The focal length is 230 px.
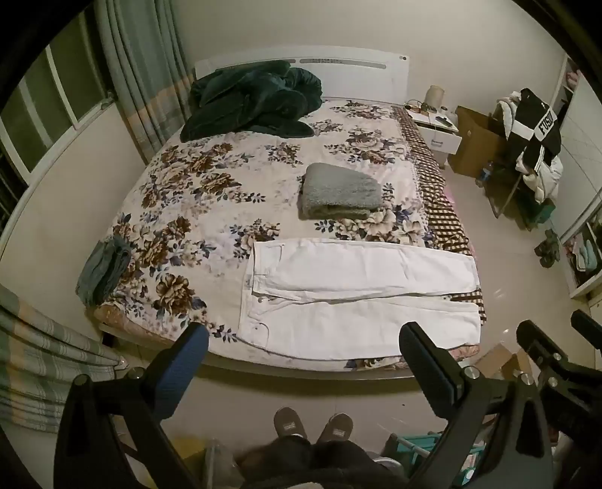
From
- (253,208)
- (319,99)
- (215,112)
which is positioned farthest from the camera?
(319,99)

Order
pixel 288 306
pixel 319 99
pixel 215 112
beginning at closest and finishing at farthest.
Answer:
pixel 288 306, pixel 215 112, pixel 319 99

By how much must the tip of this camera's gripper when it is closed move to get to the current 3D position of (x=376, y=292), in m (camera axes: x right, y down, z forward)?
(0.218, 0.075, 0.549)

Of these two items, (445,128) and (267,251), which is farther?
(445,128)

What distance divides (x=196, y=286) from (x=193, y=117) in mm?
1114

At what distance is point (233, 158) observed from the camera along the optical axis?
1.06 meters

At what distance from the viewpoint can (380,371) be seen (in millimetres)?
614

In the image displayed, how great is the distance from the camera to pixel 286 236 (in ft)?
2.67

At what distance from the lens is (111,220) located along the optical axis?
102.5 centimetres

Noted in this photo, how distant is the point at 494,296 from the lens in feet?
3.80

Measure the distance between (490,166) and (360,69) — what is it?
1422mm

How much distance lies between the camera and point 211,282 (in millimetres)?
726

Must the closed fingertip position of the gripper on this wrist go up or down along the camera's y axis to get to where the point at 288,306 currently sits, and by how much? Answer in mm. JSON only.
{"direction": "down", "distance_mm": 117}

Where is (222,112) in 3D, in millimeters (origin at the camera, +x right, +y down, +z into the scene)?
(-487, -852, 1113)

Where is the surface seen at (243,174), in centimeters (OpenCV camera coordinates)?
(-27.8, -37.3, 98.9)

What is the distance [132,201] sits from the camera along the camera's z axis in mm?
930

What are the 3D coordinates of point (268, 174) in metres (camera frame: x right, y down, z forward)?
(-0.165, -0.368, 0.987)

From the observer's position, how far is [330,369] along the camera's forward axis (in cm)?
60.6

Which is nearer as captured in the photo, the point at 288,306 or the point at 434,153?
the point at 288,306

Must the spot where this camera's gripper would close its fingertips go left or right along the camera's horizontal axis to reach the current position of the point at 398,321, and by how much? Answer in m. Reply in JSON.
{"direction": "right", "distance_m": 0.284}

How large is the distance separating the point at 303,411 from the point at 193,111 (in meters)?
2.24

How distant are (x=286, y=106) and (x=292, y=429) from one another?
1633 mm

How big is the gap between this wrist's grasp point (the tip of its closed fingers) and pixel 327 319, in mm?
557

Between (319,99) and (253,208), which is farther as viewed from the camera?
(319,99)

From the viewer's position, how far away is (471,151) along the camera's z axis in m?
1.49

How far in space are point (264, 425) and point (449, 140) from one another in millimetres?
2254

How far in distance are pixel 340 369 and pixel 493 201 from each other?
2072 millimetres
